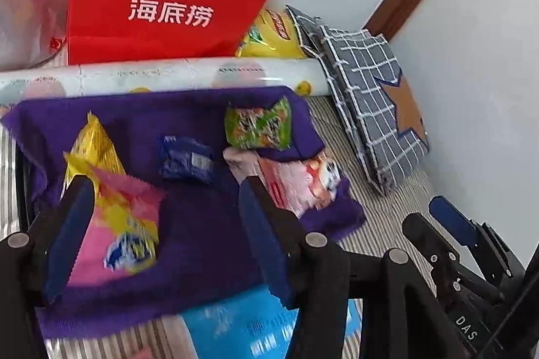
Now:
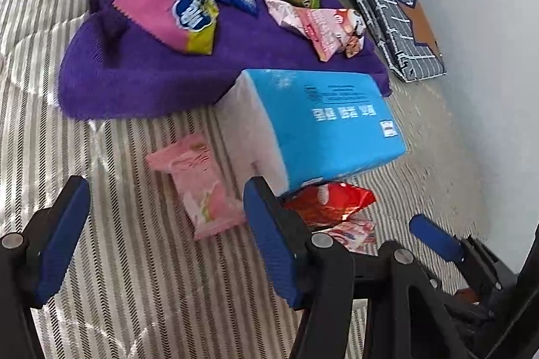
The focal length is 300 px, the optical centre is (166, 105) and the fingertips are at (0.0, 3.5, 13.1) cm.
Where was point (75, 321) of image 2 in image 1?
out of view
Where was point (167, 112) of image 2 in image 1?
[115, 331]
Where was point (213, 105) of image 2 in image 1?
[160, 319]
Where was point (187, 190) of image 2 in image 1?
out of view
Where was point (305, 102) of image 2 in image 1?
[244, 341]
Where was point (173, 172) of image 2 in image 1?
out of view
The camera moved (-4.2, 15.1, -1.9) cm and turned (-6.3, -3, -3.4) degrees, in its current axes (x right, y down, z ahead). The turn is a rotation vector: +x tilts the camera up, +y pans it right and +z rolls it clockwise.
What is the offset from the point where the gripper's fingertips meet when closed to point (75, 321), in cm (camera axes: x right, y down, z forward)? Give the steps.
In image 1: out of view, so can't triangulate
Estimated depth ≈ 13.6 cm
Right of the camera ≈ -5.3 cm
Down from the camera ≈ 12.6 cm
From the fingertips = (right, down, depth) - fingertips = (-5.3, 12.6, 13.6) - (0.0, 3.5, 13.1) = (-5.3, 9.1, 0.5) cm
Is that point where the fingertips would close? no
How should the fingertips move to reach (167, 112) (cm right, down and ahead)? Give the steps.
In image 1: (115, 331)
Lens distortion: too large to triangulate
Estimated depth ≈ 22.3 cm
Right of the camera = (x - centre x) · depth / focal length = (167 - 166) · 22.3 / 300 = 0.1 cm
Down from the camera = (y - centre y) · depth / focal length = (112 - 105) · 22.3 / 300 = 0.5 cm
From the fingertips = (right, down, depth) - fingertips = (0.1, 0.5, 22.3) - (0.0, 3.5, 13.1) = (0.1, -3.0, 9.2) cm
Is that point where the fingertips would close? no
